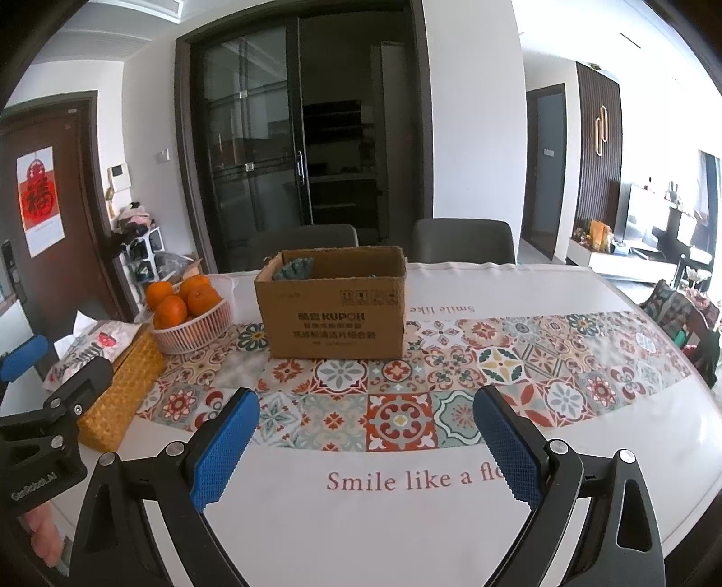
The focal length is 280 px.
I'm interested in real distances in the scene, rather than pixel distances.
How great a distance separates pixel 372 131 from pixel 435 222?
107.2 cm

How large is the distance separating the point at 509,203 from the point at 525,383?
56.73 inches

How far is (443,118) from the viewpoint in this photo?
1.212 metres

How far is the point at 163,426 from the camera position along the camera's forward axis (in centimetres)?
34.1

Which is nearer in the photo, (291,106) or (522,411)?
(522,411)

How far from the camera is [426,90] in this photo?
1.129m

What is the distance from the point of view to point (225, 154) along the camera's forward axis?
4.684 feet

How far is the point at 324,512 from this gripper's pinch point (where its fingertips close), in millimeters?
233

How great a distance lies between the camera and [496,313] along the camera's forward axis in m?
0.569

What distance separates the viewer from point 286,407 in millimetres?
391

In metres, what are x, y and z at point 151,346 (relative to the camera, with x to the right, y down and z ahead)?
(-0.421, 0.070, 0.428)

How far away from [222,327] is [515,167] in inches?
66.19

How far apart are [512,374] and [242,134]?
6.043 ft

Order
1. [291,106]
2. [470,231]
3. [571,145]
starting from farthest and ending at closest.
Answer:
[571,145]
[291,106]
[470,231]

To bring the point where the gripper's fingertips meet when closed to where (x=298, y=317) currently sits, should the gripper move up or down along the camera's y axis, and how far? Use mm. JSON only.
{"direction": "up", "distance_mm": 27}

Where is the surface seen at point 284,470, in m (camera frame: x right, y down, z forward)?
(-0.102, 0.201, 0.299)

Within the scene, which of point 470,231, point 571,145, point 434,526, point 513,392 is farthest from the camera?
point 571,145

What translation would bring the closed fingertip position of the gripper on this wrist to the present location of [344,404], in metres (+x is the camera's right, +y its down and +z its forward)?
(-0.031, 0.101, 0.265)

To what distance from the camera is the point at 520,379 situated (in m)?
0.400

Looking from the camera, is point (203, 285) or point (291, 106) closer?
point (203, 285)

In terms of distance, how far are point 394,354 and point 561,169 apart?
320.1cm

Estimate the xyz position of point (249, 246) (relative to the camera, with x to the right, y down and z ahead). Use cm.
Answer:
(-37.8, -21.1, 83.7)

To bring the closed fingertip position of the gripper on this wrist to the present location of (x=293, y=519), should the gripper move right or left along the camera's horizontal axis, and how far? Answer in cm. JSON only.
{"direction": "left", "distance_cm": 8.3}

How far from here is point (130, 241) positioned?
4.373ft

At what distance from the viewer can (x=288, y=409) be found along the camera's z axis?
15.20 inches

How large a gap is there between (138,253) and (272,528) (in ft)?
6.628
